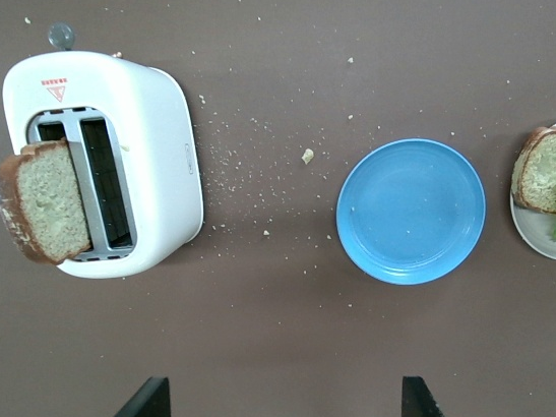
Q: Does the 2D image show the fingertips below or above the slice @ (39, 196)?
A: In the 2D image, the fingertips are below the slice @ (39, 196).
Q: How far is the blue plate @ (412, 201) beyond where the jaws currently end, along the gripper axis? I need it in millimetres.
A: I'd say 380 millimeters.
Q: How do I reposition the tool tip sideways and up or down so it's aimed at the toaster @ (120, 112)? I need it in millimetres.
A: 169 millimeters to the left and 159 millimeters up, roughly.
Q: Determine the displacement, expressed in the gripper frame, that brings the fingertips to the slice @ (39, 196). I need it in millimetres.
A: Approximately 227 millimeters to the left, 81 millimeters up and 182 millimeters forward.
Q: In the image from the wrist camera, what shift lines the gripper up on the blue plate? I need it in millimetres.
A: That's 145 millimeters to the right and 76 millimeters up.
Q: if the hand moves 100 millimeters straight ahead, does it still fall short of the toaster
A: yes
